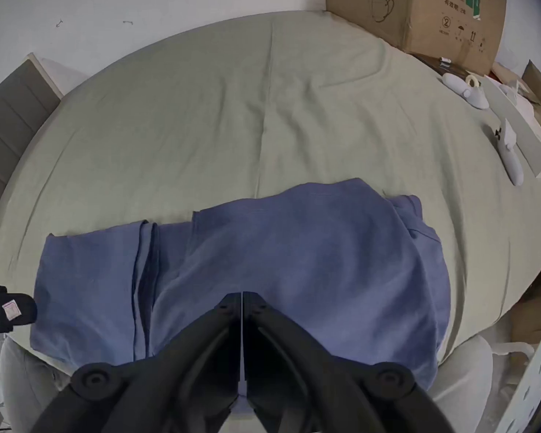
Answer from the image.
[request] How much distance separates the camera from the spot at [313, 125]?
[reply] about 24.6 cm
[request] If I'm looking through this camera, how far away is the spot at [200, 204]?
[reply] about 20.7 cm
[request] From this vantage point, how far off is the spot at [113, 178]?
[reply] about 24.0 cm
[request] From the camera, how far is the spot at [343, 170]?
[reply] about 21.3 cm
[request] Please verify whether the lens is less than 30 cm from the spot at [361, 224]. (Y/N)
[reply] Y
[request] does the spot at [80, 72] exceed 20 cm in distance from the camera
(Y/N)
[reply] Y
